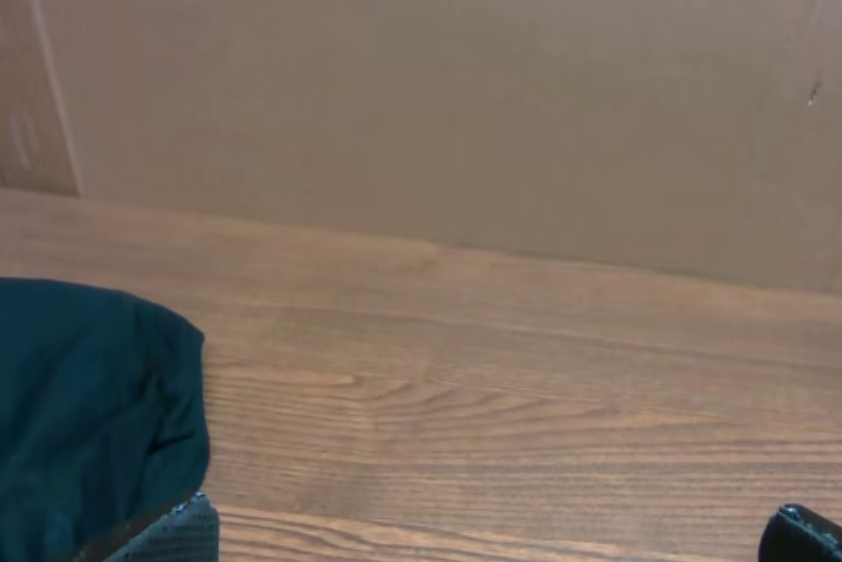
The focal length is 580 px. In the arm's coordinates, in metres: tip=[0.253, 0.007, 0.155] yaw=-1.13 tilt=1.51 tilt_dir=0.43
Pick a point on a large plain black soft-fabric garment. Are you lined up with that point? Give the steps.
Large plain black soft-fabric garment: pixel (68, 434)
Where the gripper would land if lowered straight down: below the image
Gap right in the image ≈ -0.197 m
Gap up in the image ≈ 0.156 m
Image right, in the arm's axes = (cos(yaw), sin(yaw)) = (cos(-1.13), sin(-1.13)) = (0.427, -0.904)
Image up, in the arm's axes = (-sin(yaw), cos(yaw)) = (0.904, 0.427)
Move = gap right · image right + gap up · image up = -0.197 · (0.427, -0.904) + 0.156 · (0.904, 0.427) = (0.057, 0.245) m
New position = tip + move = (0.253, 0.007) + (0.057, 0.245) = (0.310, 0.252) m
Distance to move = √(0.057² + 0.245²) = 0.252 m
Lined up (within 0.02 m)? 0.252 ≥ 0.02, so no
